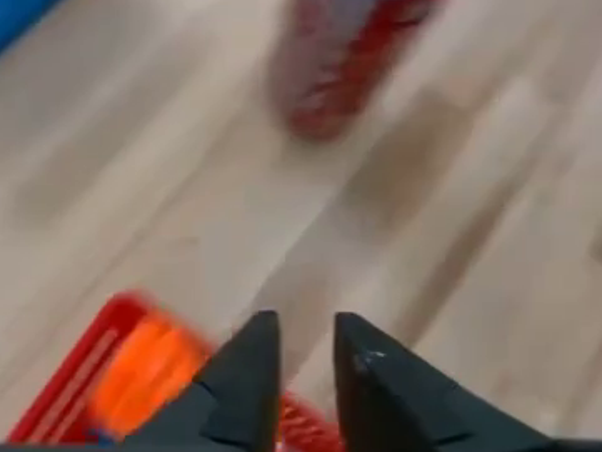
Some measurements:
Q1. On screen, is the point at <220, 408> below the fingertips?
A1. Yes.

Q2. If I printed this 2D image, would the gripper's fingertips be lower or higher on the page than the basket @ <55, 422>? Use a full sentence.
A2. In the 2D image, the gripper's fingertips appear higher than the basket @ <55, 422>.

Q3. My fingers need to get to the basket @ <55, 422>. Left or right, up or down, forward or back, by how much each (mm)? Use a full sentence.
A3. The arm brings its fingertips to the basket @ <55, 422> by translating the gripper 95 mm left, 88 mm down and 85 mm forward.

